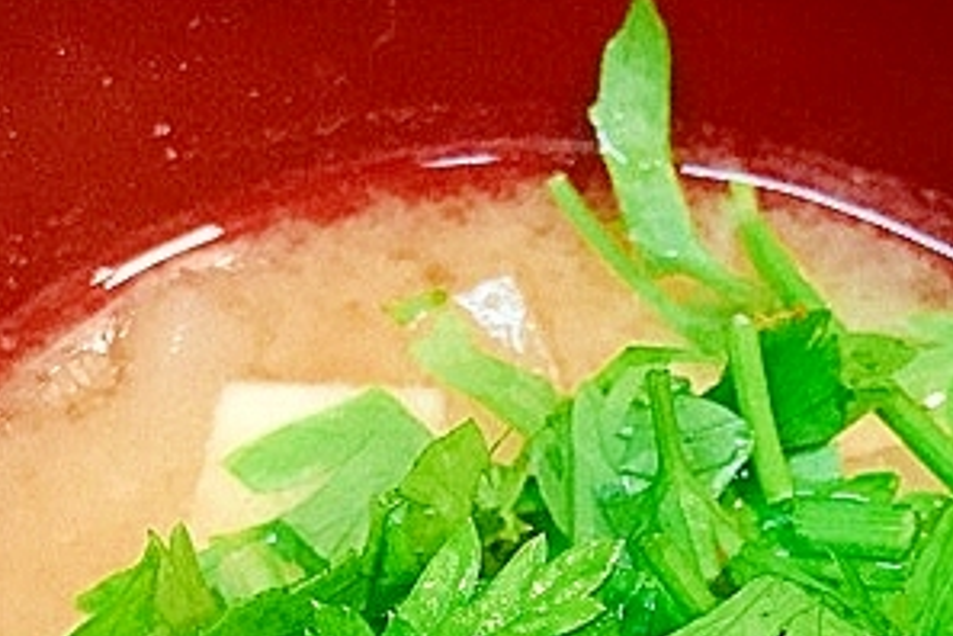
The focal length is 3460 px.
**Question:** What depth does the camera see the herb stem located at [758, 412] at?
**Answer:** Approx. 0.182 metres.

